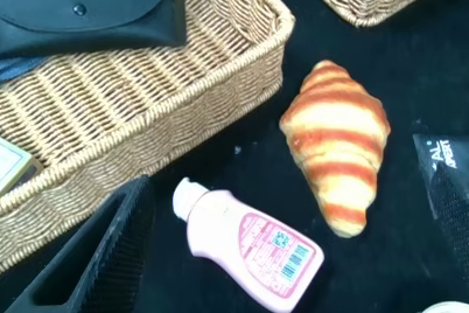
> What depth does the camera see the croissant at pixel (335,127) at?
About 0.274 meters from the camera.
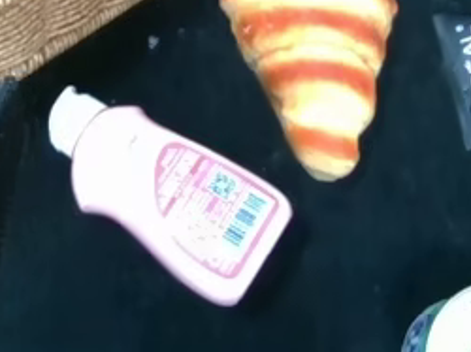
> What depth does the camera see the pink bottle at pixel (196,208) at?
About 0.250 meters from the camera.
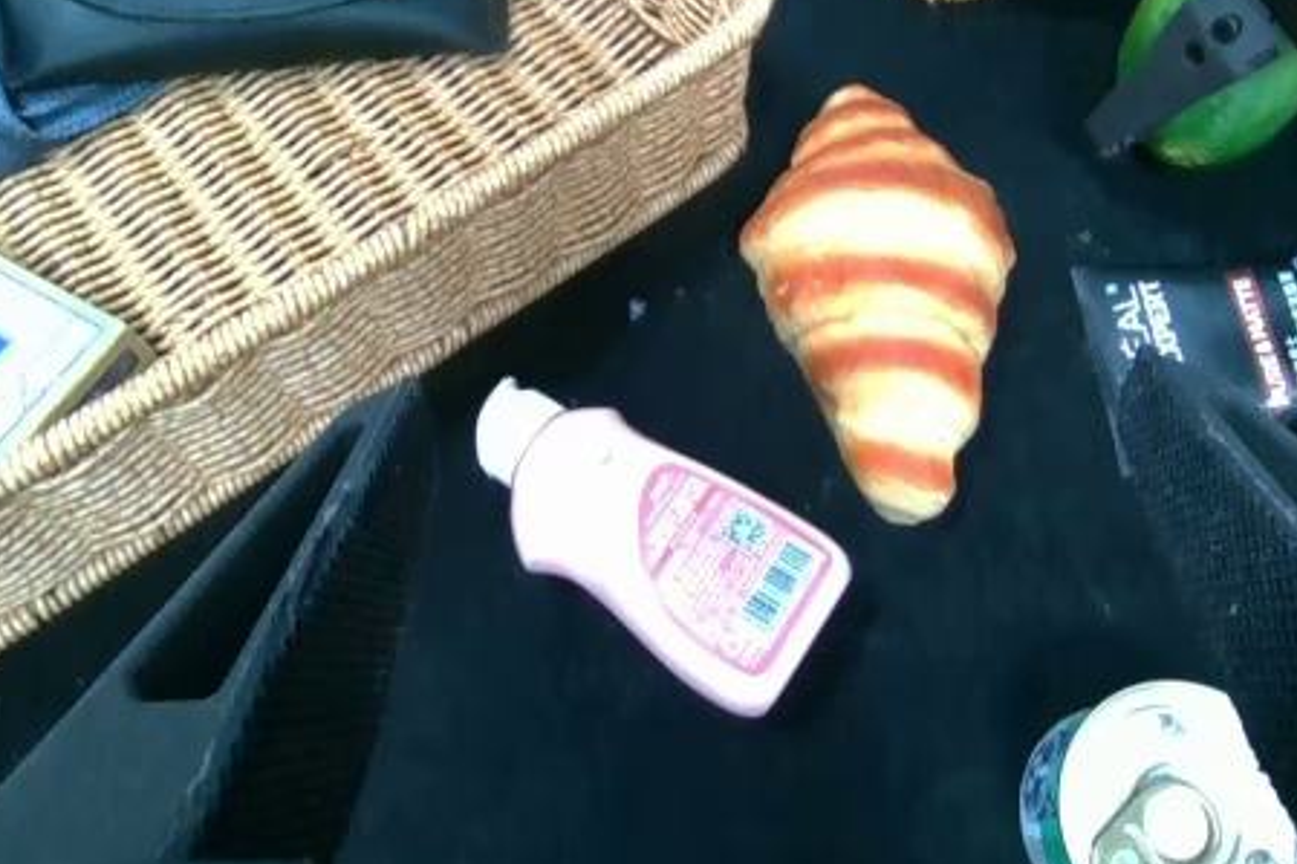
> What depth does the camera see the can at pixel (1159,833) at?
About 0.225 meters from the camera.
